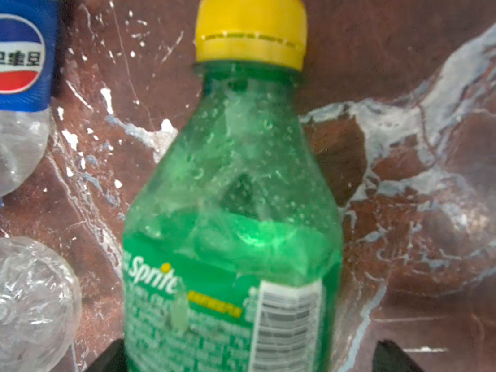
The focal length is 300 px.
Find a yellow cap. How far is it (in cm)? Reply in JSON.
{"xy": [252, 18], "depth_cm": 7.2}
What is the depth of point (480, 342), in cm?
10.4
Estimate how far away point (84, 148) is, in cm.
13.8
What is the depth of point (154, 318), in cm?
7.1
